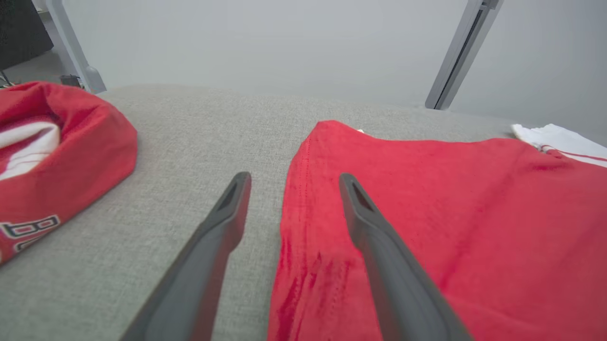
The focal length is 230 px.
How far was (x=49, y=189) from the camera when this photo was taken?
0.131m

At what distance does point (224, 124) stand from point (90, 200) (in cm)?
13.2

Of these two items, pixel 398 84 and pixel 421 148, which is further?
pixel 398 84

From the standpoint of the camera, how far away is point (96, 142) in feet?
0.501

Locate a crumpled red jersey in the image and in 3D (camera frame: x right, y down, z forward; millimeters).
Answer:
[71, 156], at (-144, -4, 139)

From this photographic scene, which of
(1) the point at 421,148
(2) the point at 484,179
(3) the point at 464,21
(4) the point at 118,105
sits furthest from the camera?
(3) the point at 464,21

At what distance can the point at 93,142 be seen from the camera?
15.0 cm

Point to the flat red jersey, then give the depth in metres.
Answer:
[427, 213], 0.164 metres

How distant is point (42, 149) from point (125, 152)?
50 millimetres

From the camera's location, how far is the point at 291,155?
21.1 cm

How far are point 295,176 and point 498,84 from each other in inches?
25.10

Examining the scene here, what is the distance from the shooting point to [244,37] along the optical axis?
568mm

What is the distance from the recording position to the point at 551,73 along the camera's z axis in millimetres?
507

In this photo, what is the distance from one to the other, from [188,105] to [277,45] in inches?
14.46

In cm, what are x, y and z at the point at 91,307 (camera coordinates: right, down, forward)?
(-10.9, 7.5, 11.3)

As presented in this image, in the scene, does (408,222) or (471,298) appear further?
(408,222)

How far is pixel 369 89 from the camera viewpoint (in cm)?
60.5

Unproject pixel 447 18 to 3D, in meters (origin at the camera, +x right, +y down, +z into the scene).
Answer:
(0.310, -0.310, 0.480)

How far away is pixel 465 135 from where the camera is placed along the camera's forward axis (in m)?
0.256
